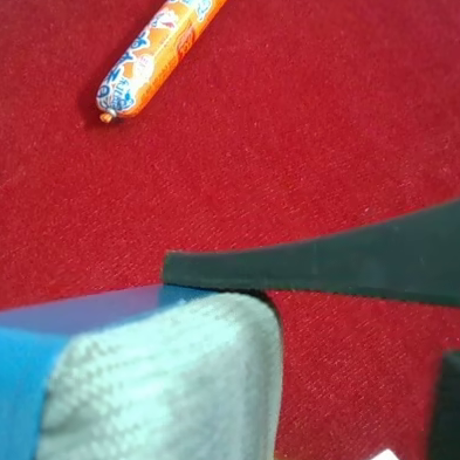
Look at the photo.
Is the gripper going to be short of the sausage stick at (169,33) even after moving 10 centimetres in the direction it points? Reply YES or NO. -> YES
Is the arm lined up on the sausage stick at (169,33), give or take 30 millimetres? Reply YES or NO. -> YES
